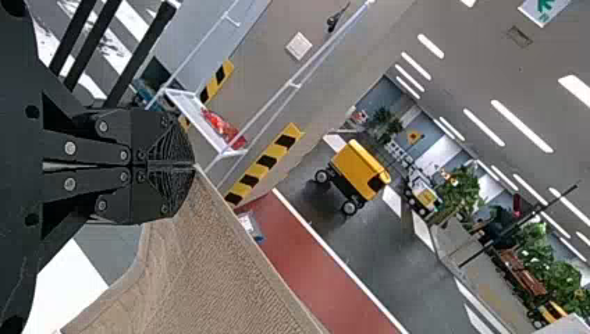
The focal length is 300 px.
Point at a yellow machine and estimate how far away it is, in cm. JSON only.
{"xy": [355, 171], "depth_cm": 382.0}
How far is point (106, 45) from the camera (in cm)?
278.9
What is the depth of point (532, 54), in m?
3.200
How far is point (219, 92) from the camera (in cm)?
203.9
